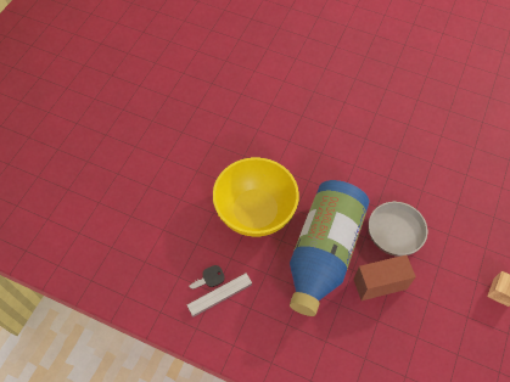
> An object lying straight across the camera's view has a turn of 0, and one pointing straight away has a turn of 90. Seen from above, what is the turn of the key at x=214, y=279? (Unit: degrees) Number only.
26
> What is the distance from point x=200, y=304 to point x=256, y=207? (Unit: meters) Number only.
0.139
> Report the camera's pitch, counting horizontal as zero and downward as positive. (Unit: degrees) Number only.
62
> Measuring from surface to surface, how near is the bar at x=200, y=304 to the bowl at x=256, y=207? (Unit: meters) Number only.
0.043
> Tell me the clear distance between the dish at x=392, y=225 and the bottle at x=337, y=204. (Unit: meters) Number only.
0.011
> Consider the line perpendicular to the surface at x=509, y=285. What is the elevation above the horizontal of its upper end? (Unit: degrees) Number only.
90
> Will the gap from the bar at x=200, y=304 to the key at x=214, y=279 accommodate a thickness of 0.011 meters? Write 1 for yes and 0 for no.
0
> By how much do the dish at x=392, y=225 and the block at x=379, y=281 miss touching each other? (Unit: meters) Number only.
0.011
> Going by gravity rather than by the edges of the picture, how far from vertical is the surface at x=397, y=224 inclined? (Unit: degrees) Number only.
90
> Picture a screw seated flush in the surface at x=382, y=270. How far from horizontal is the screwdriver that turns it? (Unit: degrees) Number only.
90
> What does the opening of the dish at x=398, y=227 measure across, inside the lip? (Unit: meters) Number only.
0.067
